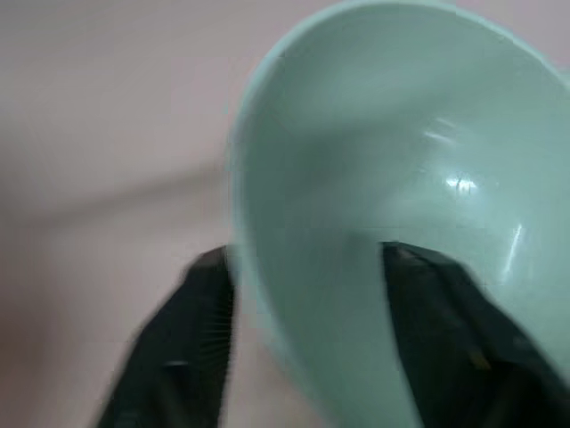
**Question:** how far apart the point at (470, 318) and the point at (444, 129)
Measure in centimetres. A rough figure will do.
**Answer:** around 8 cm

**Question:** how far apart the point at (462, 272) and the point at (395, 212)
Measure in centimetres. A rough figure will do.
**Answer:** around 6 cm

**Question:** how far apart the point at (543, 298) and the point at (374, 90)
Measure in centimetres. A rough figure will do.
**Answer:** around 9 cm

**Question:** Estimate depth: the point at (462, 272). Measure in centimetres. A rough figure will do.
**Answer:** around 8 cm

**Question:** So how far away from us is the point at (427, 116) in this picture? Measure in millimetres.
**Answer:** around 125 mm

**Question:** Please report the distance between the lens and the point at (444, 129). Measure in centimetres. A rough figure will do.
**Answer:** around 13 cm

